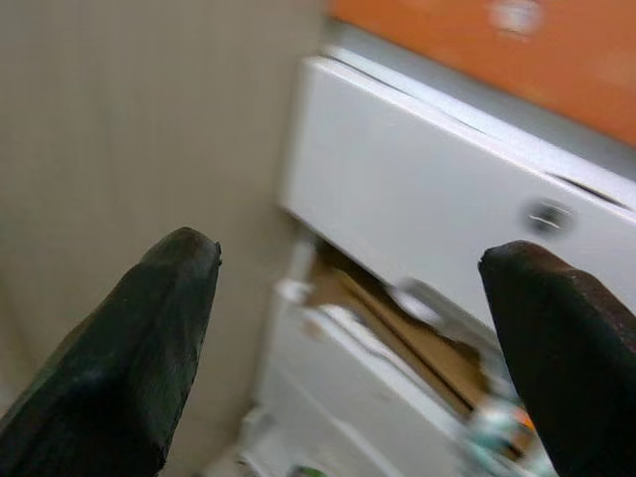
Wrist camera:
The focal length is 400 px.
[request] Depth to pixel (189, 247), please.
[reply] Roughly 83 millimeters from the viewpoint.
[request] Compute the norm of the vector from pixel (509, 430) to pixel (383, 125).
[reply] About 307 millimeters, straight-line.
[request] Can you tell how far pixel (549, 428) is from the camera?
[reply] Close to 76 millimeters.
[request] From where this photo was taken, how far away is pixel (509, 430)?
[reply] Looks like 382 millimeters.
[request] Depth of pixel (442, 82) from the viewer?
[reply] Roughly 300 millimeters from the viewpoint.
